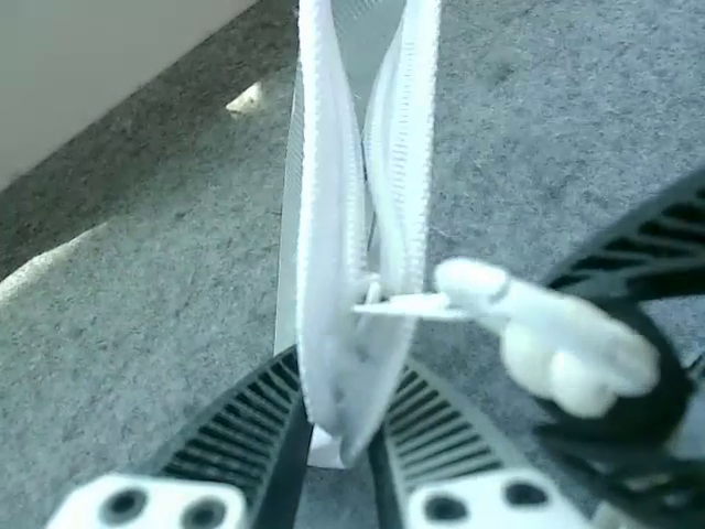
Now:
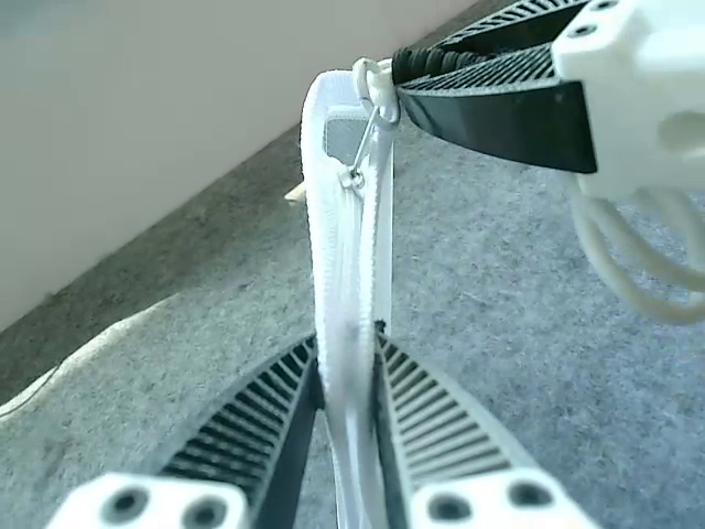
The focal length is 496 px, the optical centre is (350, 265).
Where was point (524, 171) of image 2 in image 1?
[501, 82]
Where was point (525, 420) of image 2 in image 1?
[492, 369]
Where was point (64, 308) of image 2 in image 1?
out of view
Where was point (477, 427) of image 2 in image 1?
on the gripper
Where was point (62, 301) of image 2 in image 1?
out of view
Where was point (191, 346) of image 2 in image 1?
[123, 285]
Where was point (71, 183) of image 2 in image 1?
out of view
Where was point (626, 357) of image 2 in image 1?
hidden
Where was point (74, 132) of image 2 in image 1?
out of view
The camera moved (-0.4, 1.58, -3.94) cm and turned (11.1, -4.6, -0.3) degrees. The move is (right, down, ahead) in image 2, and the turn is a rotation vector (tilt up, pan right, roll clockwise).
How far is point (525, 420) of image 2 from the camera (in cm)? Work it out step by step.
Match in image 1: (492, 369)
Lens distortion: small
Without the rotation = (492, 369) rotated by (-11.1, 4.6, 0.3) degrees = (546, 481)
Shift in y = 481 - 420 = 61 px
Pixels from centre = 481 - 265 = 216 px
Depth = (focal length * move down - pixels from centre * move ahead) / shift = (496 * 1.58 - 216 * (-3.94)) / 61 = (783.68 - (-851.04)) / 61 = 1634.72 / 61 = 26.8 cm
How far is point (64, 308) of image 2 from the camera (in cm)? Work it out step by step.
Match in image 1: out of view, so can't triangulate
Depth ~ 42.4 cm
